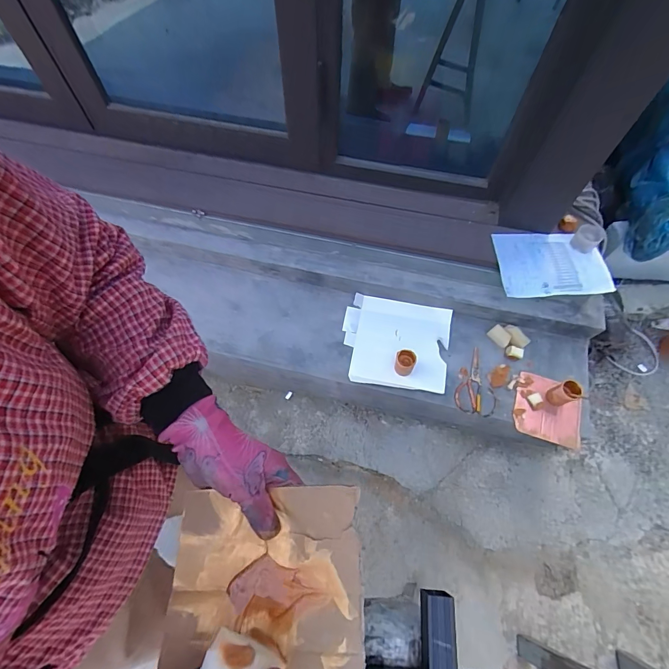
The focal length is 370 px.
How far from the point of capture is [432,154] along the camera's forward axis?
133.3 centimetres

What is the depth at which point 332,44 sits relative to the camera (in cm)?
86.4

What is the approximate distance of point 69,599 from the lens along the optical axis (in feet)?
1.048

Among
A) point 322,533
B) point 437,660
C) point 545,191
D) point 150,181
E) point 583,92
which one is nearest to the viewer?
point 322,533

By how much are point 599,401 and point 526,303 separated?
0.450 m

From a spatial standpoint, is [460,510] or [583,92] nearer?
[583,92]

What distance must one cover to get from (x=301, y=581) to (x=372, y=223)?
1.006m

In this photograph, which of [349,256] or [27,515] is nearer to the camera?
[27,515]

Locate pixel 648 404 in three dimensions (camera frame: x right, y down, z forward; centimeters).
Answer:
(102.6, 22.8, 120.7)

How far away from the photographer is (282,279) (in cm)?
117.0

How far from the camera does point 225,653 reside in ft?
0.749

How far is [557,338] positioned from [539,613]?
0.763 metres

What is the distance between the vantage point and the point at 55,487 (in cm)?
23.7

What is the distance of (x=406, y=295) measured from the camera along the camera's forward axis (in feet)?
3.736

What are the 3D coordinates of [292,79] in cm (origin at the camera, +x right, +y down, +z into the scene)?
(-10.8, -66.2, 96.2)

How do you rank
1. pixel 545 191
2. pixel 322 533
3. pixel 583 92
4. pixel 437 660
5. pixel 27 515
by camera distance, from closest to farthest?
pixel 27 515 < pixel 322 533 < pixel 437 660 < pixel 583 92 < pixel 545 191

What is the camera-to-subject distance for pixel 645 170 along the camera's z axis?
123.3 centimetres

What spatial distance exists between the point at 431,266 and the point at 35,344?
3.246 feet

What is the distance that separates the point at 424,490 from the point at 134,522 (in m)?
0.947

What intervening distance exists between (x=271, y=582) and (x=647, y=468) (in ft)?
4.324

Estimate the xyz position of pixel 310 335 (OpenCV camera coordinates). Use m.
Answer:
(-0.073, 0.002, 1.114)

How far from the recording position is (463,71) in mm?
1824

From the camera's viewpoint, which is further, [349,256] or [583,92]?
[349,256]
